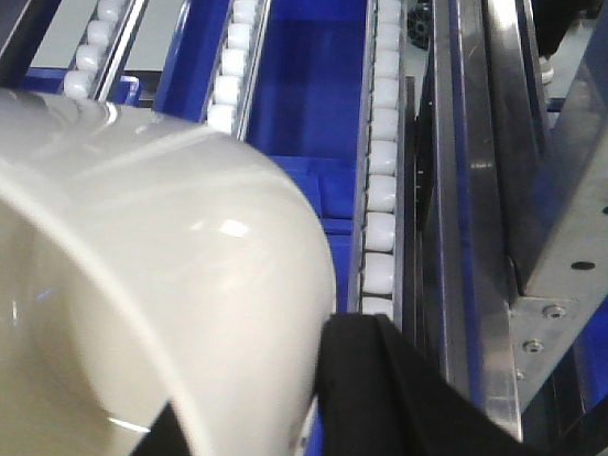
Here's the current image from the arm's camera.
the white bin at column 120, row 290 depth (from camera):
67 mm
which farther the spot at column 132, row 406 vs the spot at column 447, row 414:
The spot at column 132, row 406
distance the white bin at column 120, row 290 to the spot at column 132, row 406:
109 mm
